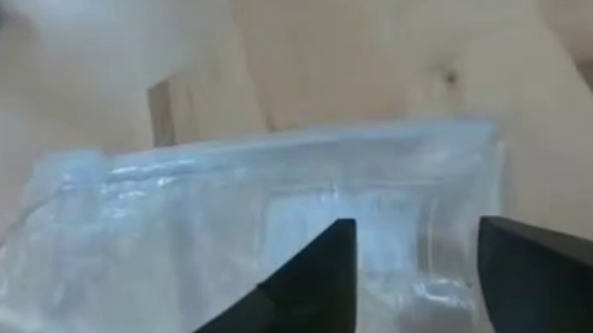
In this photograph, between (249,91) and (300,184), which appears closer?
(300,184)

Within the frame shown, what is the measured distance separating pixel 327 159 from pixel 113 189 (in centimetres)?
8.7

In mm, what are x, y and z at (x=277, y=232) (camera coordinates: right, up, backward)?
(-5, -19, -158)

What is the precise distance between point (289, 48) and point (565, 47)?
3.43 inches

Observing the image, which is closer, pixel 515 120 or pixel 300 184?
pixel 515 120

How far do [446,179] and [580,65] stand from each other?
0.04 meters

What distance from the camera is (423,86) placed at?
0.15 metres

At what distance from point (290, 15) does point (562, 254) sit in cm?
13.2

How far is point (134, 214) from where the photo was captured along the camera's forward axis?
0.19 metres

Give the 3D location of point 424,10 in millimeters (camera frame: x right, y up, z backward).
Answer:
(38, 47, -155)

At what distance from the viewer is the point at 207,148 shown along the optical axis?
18.4cm

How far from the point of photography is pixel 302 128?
0.542 feet

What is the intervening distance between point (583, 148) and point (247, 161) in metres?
0.10

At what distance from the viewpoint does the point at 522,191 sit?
0.408 feet

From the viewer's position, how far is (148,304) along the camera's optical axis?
17.6cm

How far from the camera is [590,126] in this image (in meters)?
0.12

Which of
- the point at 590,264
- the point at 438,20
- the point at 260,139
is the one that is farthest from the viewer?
the point at 260,139

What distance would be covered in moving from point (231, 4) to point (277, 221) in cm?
8.8

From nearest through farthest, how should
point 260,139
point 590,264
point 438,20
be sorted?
point 590,264 < point 438,20 < point 260,139

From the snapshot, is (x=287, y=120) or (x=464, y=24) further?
(x=287, y=120)

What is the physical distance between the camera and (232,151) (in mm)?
177

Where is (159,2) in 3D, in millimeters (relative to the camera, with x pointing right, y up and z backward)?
(-55, 67, -223)

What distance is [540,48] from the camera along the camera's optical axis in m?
0.13
